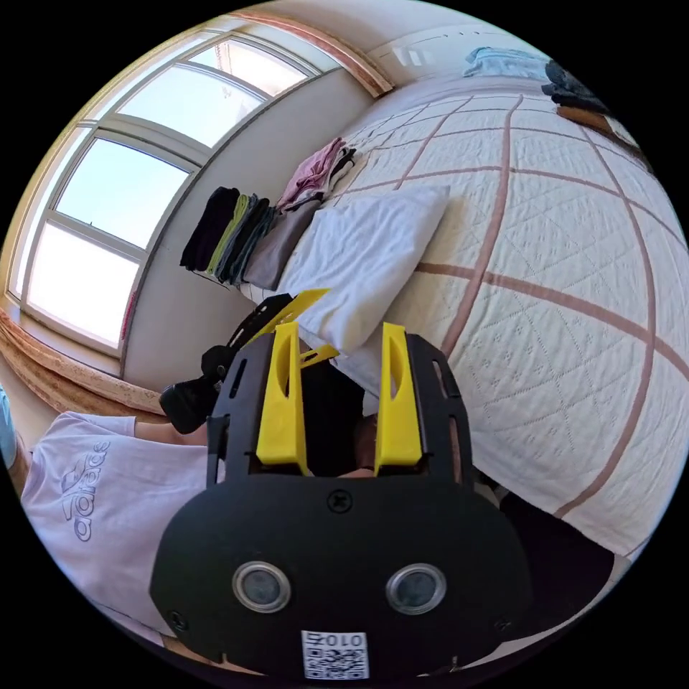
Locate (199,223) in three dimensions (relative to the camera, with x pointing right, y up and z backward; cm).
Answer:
(-51.6, 45.3, -51.4)

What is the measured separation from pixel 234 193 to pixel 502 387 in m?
0.904

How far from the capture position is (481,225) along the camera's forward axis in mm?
155

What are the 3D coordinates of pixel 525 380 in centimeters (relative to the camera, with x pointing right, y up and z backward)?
(13.5, -2.1, -11.4)

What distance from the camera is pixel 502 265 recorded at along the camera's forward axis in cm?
13.7

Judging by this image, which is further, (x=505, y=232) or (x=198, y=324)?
(x=198, y=324)

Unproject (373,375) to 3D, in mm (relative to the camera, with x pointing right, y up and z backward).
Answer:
(35, -30, -251)

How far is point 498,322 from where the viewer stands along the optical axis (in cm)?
13.6

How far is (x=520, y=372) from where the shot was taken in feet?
0.386

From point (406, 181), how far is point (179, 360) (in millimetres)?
1403

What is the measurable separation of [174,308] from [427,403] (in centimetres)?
135.2

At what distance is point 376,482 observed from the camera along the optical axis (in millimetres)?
48

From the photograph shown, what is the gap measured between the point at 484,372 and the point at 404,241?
0.506 feet

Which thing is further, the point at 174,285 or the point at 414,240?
the point at 174,285

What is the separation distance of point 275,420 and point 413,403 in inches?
2.04

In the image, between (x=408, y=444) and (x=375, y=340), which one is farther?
(x=375, y=340)

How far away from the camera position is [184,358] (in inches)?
40.09

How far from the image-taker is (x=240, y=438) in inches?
2.44

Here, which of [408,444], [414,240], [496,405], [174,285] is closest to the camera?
[408,444]

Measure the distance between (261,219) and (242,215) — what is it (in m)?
0.078

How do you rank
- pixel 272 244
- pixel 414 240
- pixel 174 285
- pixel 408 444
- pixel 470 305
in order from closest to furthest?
pixel 408 444
pixel 470 305
pixel 414 240
pixel 272 244
pixel 174 285

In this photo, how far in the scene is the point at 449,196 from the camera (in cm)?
19.4

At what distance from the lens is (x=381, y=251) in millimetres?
214
